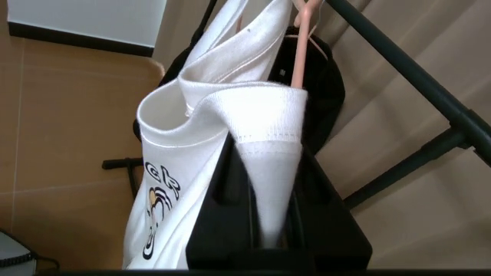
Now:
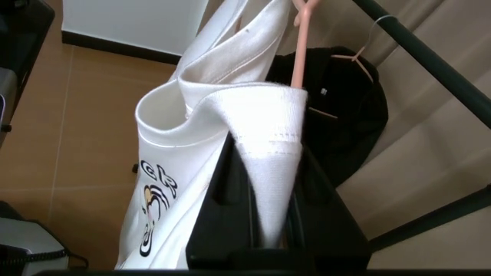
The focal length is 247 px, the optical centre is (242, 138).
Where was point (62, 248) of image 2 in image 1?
[28, 251]
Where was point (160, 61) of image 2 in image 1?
[127, 53]
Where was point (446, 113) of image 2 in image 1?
[396, 86]
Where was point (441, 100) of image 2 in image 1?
[392, 75]
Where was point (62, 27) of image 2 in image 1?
[8, 19]
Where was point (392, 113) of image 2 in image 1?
[349, 89]
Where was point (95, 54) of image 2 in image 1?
[51, 47]
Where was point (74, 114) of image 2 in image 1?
[33, 112]
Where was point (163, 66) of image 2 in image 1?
[132, 58]
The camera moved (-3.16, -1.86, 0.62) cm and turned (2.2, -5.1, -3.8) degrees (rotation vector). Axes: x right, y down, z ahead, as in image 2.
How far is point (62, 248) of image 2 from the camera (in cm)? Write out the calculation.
Same point in image 1: (28, 251)
Lens distortion: too large to triangulate
Estimated depth: about 76.6 cm
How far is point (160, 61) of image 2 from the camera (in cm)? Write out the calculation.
Same point in image 1: (127, 53)
Lens distortion: small
Without the rotation = (127, 53) rotated by (-2.2, 5.1, 3.8) degrees = (159, 60)
Disparity in x = 159 - 160 = -1 px, too small to triangulate
Estimated depth: about 188.8 cm
